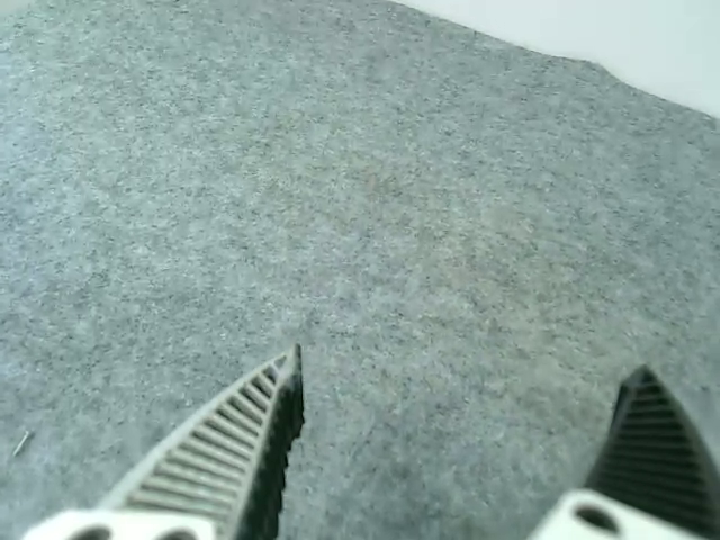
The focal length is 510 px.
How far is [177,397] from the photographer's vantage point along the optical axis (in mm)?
210

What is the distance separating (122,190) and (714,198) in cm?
33.4

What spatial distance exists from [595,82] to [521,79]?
0.052m

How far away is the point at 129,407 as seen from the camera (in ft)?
0.677

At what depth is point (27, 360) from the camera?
0.706 feet

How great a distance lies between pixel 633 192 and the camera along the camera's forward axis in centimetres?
29.4

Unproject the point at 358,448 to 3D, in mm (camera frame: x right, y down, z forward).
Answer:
(0, 71, 203)

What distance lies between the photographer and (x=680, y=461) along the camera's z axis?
8.2 centimetres

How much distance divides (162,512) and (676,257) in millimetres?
278

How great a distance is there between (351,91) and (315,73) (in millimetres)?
30

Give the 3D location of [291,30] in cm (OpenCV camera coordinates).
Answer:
(-4.8, -17.3, 36.8)

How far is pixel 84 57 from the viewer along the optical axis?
33.5 centimetres

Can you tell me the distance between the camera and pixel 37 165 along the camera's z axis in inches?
10.96

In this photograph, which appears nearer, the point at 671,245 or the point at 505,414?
the point at 505,414

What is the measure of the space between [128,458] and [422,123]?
242 millimetres

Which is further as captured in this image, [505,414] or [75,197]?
[75,197]

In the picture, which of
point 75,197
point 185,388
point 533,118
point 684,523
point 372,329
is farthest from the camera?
point 533,118

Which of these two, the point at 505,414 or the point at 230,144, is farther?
the point at 230,144

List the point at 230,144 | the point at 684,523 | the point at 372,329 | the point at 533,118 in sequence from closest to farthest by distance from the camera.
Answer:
the point at 684,523
the point at 372,329
the point at 230,144
the point at 533,118

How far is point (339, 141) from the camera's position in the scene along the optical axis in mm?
305

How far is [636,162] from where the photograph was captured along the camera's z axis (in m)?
0.308

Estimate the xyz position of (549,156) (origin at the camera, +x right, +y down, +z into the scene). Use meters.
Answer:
(0.115, -0.068, 0.306)

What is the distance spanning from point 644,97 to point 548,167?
109 millimetres
